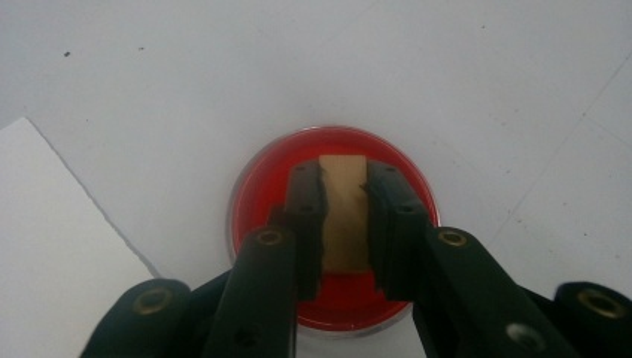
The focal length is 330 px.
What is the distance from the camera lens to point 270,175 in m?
0.125

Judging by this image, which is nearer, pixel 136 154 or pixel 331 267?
pixel 331 267

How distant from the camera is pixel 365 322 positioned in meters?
0.107

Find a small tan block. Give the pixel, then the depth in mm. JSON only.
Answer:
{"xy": [343, 224], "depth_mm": 96}

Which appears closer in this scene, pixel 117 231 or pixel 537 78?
pixel 117 231

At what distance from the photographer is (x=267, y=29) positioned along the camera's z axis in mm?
167

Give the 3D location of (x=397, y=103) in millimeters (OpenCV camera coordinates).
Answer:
(39, -36, 156)

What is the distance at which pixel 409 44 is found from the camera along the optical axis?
17.0cm

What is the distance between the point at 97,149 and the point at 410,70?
15.0 cm

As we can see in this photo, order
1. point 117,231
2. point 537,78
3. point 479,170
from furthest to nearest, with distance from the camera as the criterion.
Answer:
point 537,78 → point 479,170 → point 117,231

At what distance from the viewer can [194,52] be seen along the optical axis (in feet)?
0.520

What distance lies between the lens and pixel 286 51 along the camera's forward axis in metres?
0.163

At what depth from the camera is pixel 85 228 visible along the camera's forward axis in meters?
0.125

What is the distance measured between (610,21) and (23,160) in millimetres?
308

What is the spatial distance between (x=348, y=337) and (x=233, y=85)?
11.9 centimetres

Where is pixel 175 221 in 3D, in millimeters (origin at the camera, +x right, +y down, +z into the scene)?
(-56, 17, 129)

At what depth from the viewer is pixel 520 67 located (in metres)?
0.170

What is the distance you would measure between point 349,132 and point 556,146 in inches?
4.11
